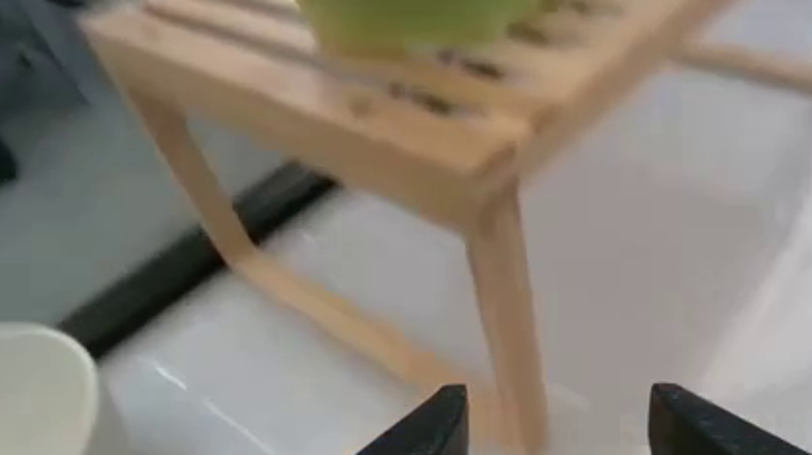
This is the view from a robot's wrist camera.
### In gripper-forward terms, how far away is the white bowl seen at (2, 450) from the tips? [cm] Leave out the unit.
17.0

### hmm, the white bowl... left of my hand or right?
left

